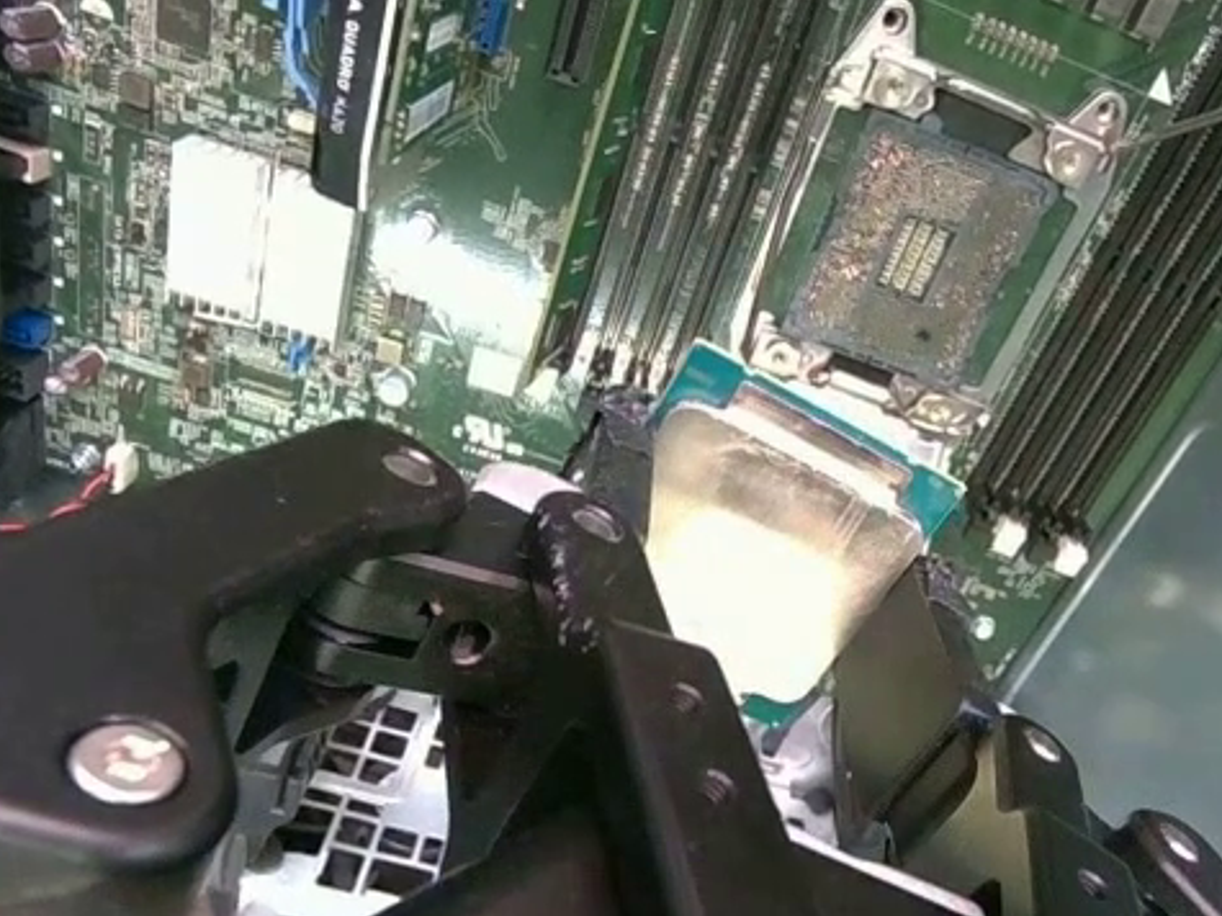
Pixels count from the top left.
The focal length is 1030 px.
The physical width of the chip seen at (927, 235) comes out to 2 inches.
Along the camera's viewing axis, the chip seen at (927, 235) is 10 inches out.
